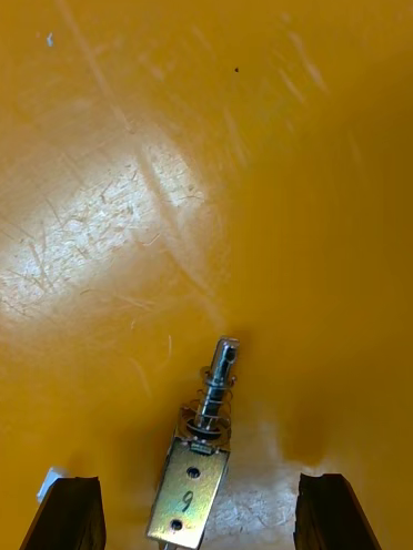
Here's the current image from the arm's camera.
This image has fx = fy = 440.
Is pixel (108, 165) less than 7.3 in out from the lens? Yes.
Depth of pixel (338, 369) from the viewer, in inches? 4.2 in.
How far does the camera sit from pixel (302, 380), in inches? 4.3 in.
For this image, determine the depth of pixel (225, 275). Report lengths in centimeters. 10.5 cm.
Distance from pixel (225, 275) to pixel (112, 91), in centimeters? 4.9 cm.
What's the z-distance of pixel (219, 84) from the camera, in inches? 3.8 in.
